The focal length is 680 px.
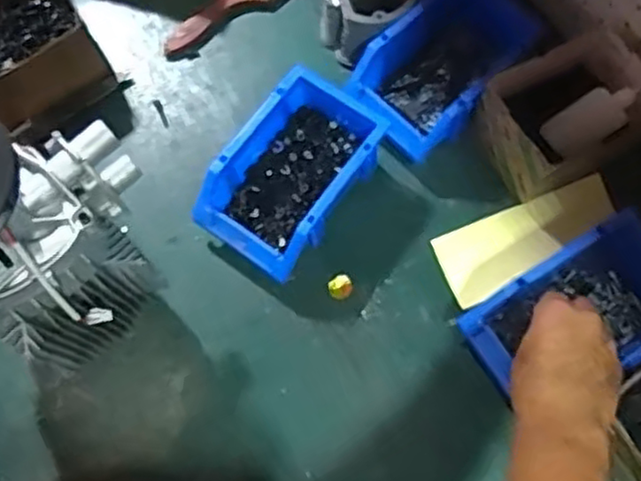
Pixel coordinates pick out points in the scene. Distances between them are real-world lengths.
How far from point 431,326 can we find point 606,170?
9.25 inches

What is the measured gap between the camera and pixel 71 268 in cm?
48.3

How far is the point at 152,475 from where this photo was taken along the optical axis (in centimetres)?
63.2

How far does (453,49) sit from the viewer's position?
72.6 centimetres

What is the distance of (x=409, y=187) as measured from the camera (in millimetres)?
702

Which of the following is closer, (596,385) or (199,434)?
(596,385)

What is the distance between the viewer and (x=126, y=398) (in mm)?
649

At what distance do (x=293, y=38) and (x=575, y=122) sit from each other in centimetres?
31.9

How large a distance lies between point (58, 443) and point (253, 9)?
502 mm

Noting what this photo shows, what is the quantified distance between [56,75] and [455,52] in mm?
422

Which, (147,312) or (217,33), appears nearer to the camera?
(147,312)

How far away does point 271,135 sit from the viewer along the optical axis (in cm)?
69.2

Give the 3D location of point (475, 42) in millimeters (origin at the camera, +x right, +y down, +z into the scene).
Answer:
(167, -212, 723)

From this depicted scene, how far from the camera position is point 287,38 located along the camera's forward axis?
764 mm

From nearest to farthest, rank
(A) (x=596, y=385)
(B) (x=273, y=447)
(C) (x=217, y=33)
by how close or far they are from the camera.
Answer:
(A) (x=596, y=385) < (B) (x=273, y=447) < (C) (x=217, y=33)

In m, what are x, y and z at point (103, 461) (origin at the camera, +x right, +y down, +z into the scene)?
(-0.201, 0.205, 0.633)

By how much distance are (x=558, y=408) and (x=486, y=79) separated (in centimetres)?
32.2

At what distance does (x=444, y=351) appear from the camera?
654mm

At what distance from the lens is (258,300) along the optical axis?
0.67 meters

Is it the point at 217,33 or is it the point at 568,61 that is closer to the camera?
the point at 568,61

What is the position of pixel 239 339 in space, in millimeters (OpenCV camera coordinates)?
(-79, 96, 666)

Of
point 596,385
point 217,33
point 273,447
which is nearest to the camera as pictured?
point 596,385

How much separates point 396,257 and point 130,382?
28.5cm
